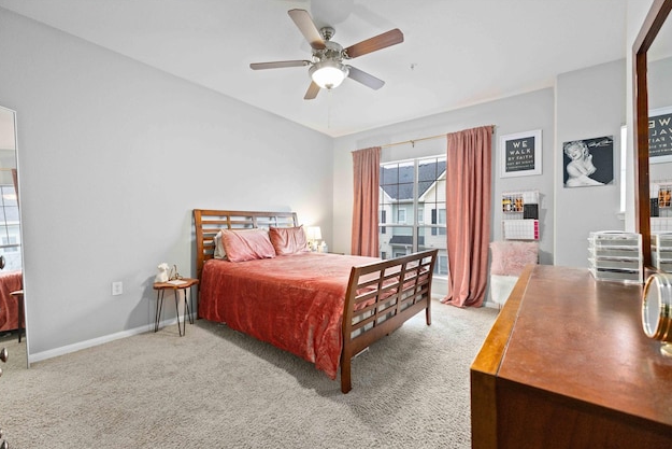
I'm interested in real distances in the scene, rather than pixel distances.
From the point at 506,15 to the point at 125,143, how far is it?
11.9 feet

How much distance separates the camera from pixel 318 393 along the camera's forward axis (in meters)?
1.88

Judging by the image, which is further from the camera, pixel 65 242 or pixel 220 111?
pixel 220 111

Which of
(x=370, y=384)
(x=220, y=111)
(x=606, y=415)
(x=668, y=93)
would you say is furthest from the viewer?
(x=220, y=111)

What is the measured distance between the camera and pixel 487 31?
2.38 metres

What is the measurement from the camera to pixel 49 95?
2372mm

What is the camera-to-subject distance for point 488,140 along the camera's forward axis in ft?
12.0

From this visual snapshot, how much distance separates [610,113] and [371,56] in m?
2.48

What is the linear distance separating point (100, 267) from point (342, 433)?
2.64 meters

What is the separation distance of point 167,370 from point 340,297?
4.86 ft

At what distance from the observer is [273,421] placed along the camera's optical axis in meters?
1.63

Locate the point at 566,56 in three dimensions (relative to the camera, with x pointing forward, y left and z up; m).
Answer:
(2.73, -2.26, 1.64)

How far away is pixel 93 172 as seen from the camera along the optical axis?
8.56ft

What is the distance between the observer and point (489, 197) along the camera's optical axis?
12.0 ft

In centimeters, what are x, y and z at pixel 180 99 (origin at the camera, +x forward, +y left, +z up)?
(322, 179, 143)

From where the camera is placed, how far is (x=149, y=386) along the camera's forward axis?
1.97 meters

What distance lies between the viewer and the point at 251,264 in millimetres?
3074

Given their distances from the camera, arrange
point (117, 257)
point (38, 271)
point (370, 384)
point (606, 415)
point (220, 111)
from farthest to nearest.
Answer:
point (220, 111)
point (117, 257)
point (38, 271)
point (370, 384)
point (606, 415)

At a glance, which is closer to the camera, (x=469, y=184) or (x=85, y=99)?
(x=85, y=99)

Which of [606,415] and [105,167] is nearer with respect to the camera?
[606,415]

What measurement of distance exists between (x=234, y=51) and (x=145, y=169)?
1.53 m

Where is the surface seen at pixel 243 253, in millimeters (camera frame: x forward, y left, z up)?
(3311, 1091, -345)

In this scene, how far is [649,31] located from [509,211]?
2.78m
